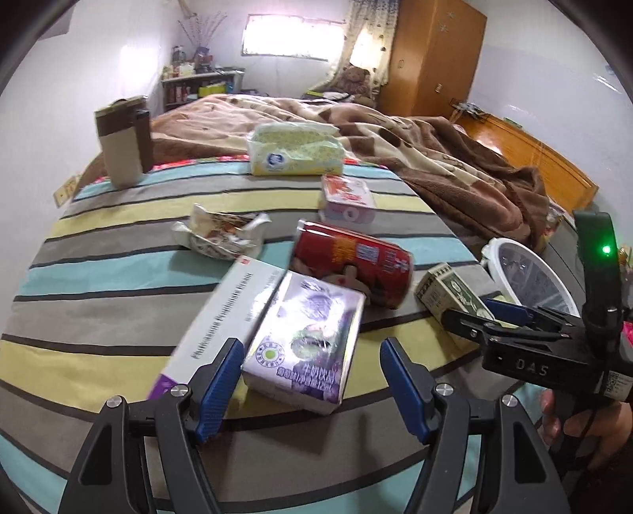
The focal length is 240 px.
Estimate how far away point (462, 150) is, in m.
0.862
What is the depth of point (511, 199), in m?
0.675
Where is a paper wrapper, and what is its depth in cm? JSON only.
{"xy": [214, 234], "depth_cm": 19.4}
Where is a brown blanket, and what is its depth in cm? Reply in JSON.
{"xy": [484, 199], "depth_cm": 54.1}
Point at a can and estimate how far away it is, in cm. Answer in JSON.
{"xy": [372, 266], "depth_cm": 15.8}
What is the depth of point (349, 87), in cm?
187.9
